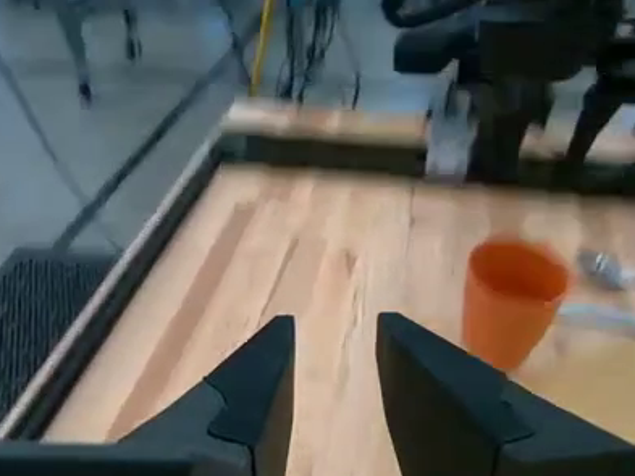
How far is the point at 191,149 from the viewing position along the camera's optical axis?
2.401 meters

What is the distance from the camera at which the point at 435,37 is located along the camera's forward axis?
1.097 feet

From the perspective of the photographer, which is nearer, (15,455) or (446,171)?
(15,455)

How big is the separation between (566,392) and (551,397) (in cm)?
1.5

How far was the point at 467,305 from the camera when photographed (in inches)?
17.16

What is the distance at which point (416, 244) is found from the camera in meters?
0.599

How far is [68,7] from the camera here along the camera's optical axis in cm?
271.2

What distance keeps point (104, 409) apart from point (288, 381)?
0.421m

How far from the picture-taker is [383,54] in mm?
3232

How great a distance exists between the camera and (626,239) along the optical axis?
1.954 ft

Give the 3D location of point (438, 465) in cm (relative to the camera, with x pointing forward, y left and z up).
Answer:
(7.5, -1.7, -3.3)

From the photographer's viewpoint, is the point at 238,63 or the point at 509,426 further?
the point at 238,63

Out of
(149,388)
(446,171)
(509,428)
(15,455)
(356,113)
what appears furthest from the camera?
(356,113)

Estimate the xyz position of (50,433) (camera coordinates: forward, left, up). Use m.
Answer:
(0.424, 0.226, -0.165)

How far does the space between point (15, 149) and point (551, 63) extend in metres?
2.719

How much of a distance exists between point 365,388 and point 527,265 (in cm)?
17.1

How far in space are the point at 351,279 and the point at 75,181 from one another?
6.580 feet

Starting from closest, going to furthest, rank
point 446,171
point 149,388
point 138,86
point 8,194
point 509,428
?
point 509,428 → point 149,388 → point 446,171 → point 8,194 → point 138,86

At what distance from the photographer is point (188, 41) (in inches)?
137.89

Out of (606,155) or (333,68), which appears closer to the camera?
(606,155)

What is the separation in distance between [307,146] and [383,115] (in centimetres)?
14.8

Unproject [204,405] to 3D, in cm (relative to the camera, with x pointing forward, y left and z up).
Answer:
(6.5, 1.4, -2.1)

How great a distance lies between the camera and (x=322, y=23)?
10.686 ft
